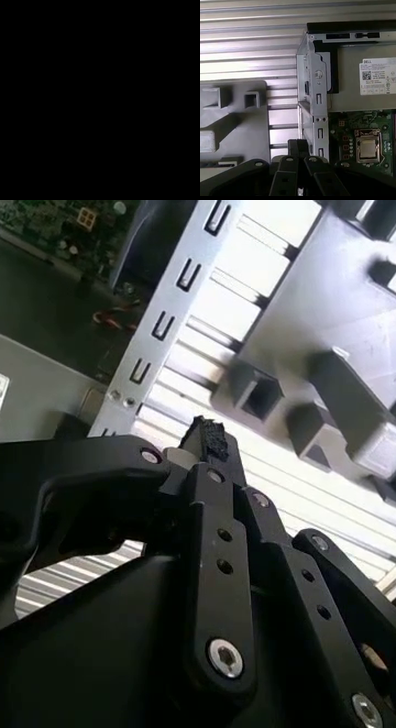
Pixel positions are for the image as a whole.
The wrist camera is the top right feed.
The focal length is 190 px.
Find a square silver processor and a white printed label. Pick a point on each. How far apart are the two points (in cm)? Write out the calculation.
Square silver processor: pixel (366, 147), depth ≈ 36.1 cm
White printed label: pixel (391, 75), depth ≈ 22.1 cm
Gap in the image plane ≈ 13.4 cm
Depth gap = 36.1 − 22.1 = 14.0 cm
Distance = √(gap in the image plane² + depth gap²) = √(13.4² + 14.0²) = 19.4 cm
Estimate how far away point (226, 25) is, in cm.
37.4
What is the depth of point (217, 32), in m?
0.375
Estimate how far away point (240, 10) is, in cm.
37.4
